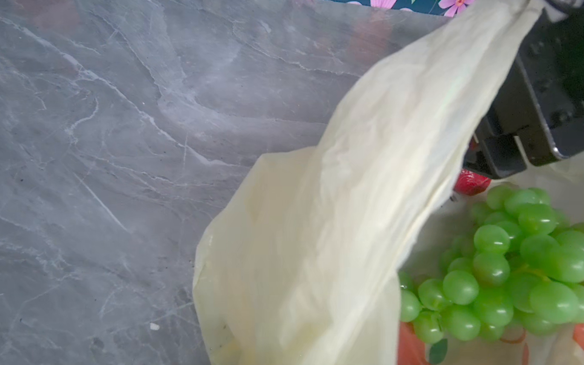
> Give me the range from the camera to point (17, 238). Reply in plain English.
Somewhere near 7.9 inches.
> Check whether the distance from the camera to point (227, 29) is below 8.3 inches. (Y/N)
N.
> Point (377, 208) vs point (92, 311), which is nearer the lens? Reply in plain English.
Point (377, 208) is nearer the lens.
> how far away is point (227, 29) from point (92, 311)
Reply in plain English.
It's about 12.1 inches.
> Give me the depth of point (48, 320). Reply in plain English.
Looks like 6.8 inches.
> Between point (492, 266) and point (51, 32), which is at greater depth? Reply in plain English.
Point (51, 32) is deeper.
